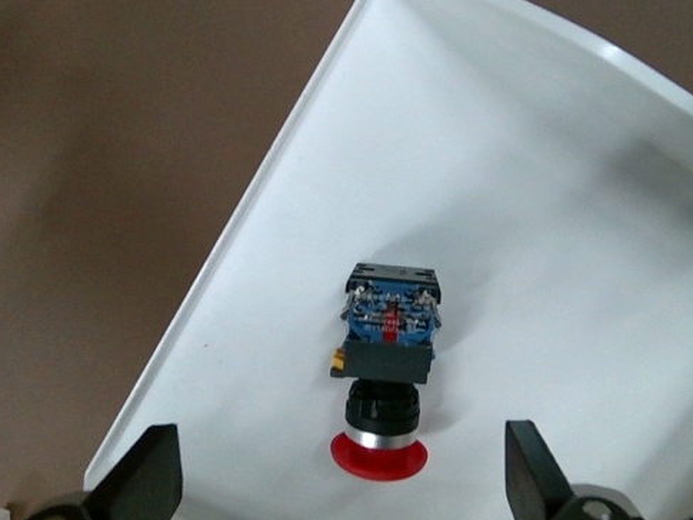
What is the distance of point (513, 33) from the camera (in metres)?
0.180

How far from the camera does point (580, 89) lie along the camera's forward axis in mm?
203

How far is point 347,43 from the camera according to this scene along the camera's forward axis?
21.1 cm

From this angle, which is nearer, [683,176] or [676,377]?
[683,176]

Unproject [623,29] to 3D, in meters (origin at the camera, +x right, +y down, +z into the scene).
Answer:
(0.174, -0.145, 0.328)

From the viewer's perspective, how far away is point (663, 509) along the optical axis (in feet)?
0.797

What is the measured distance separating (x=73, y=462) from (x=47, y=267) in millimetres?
153

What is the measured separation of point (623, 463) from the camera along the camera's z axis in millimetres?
242

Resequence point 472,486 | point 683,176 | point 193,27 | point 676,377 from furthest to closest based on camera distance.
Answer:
point 193,27 → point 472,486 → point 676,377 → point 683,176

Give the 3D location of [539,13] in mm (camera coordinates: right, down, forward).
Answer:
(57, -73, 157)

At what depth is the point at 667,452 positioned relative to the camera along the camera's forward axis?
0.237 metres

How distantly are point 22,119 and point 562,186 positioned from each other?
356mm

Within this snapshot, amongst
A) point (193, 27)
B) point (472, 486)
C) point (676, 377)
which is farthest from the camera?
point (193, 27)

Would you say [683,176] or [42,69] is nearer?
[683,176]

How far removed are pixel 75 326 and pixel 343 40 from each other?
0.313 meters

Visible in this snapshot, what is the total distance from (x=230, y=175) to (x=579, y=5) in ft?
0.820

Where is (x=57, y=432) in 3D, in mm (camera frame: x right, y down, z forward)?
(-218, 130, 436)

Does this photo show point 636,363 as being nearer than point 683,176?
No

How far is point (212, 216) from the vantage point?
385mm

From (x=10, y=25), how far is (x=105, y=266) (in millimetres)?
171

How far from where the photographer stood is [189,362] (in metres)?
0.252

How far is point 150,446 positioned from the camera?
0.459 ft

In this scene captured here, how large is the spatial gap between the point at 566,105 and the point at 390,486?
182 mm
